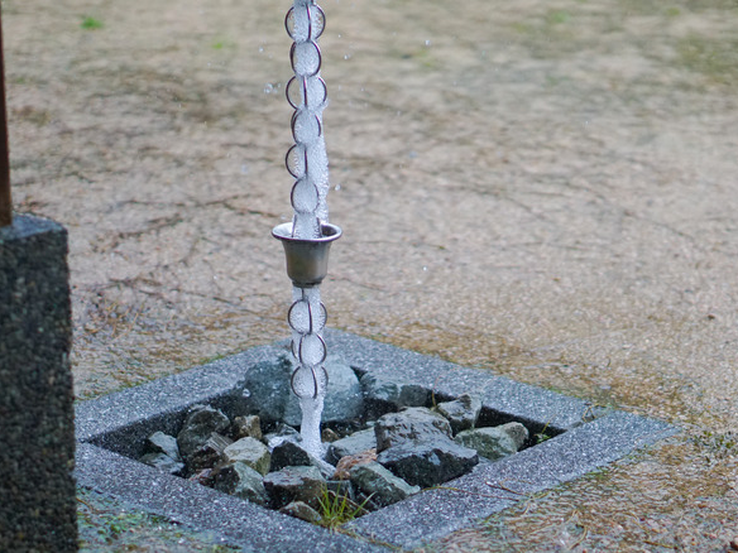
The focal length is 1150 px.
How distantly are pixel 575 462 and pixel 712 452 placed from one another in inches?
14.3

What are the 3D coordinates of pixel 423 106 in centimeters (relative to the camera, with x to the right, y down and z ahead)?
(28, -88, 594)

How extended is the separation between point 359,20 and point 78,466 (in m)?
5.61

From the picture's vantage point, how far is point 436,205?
4.66m

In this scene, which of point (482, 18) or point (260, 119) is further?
point (482, 18)

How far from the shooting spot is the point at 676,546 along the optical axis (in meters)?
2.16

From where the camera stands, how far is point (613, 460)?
2503 millimetres

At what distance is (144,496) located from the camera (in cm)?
230

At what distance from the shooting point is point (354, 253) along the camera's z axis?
4150 mm

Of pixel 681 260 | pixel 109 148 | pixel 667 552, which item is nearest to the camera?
pixel 667 552

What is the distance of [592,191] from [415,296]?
4.47ft

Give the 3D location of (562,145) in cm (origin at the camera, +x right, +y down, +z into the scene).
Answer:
(91, -61, 535)

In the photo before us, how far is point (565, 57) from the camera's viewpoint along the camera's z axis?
680 cm

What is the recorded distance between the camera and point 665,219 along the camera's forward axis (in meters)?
4.47

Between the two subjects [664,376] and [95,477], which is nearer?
[95,477]

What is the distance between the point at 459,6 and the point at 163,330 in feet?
16.9

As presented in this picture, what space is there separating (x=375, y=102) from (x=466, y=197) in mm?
1402

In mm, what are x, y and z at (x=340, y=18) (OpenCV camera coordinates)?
(-189, -1724, 7679)

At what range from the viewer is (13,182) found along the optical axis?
15.7ft

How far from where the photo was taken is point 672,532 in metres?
2.21

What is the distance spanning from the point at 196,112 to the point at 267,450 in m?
3.53

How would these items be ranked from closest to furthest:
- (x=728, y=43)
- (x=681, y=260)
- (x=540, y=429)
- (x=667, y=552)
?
(x=667, y=552), (x=540, y=429), (x=681, y=260), (x=728, y=43)

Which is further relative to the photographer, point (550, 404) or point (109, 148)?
point (109, 148)
